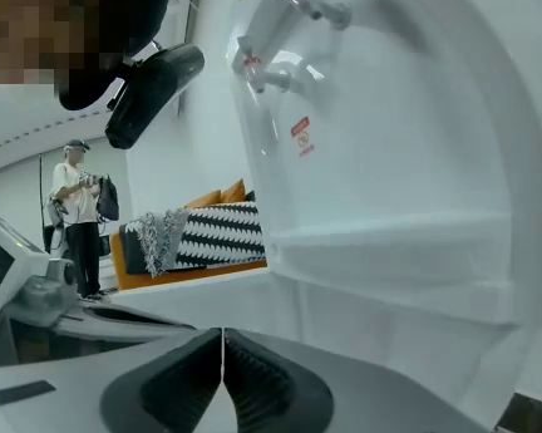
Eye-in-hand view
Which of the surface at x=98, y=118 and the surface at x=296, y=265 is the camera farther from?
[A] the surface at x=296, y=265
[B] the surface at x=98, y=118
B
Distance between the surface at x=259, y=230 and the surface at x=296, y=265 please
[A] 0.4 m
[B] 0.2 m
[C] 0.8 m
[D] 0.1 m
A
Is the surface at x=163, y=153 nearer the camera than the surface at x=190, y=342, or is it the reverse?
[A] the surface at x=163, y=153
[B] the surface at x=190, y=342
B
